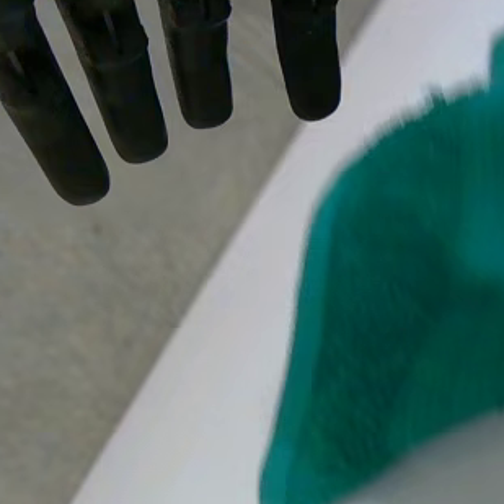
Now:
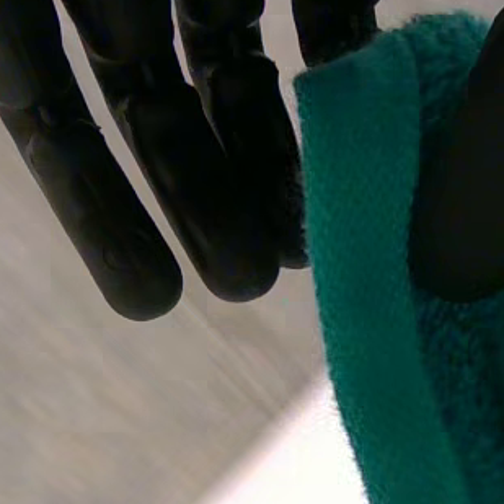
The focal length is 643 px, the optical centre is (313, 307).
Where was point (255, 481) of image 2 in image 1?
[304, 158]
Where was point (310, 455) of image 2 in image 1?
[361, 104]
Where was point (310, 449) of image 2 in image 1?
[359, 100]
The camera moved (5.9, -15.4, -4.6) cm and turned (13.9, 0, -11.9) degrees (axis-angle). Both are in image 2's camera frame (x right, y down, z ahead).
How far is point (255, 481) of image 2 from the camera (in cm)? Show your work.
In image 1: (304, 158)
Lens distortion: small
Without the rotation = (304, 158) rotated by (-13.9, 0, 11.9) degrees = (318, 317)
Shift in y = 317 - 481 = -164 px
Pixels from centre = 317 - 307 = 10 px
Depth = (focal length * move down - pixels from centre * move ahead) / shift = (643 * (-15.4) - 10 * (-4.6)) / (-164) = (-9902.2 - (-46)) / (-164) = -9856.2 / (-164) = 60.1 cm
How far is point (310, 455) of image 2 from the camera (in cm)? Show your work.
In image 1: (361, 104)
Lens distortion: small
Without the rotation = (361, 104) rotated by (-13.9, 0, 11.9) degrees = (382, 279)
Shift in y = 279 - 455 = -176 px
Pixels from centre = 279 - 307 = -28 px
Depth = (focal length * move down - pixels from centre * move ahead) / shift = (643 * (-15.4) - (-28) * (-4.6)) / (-176) = (-9902.2 - 128.8) / (-176) = -10031 / (-176) = 57.0 cm
